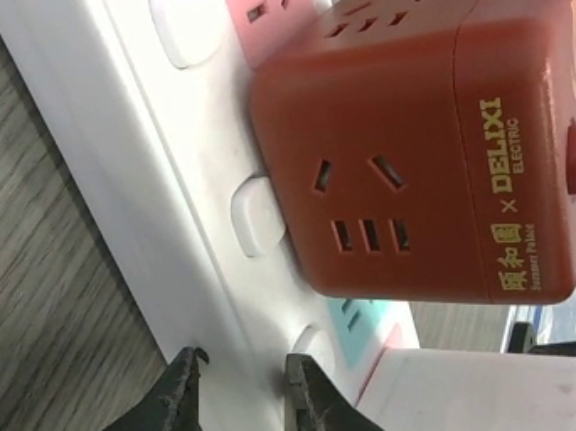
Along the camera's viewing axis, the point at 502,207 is 0.12 m out.
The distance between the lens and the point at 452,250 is 0.13 m.
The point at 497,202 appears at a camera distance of 0.12 m.
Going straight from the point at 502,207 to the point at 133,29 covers 0.07 m.
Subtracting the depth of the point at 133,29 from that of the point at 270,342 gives 0.03 m.
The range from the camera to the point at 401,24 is 0.13 m.
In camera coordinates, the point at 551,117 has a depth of 0.11 m.
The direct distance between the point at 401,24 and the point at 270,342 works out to 0.07 m.
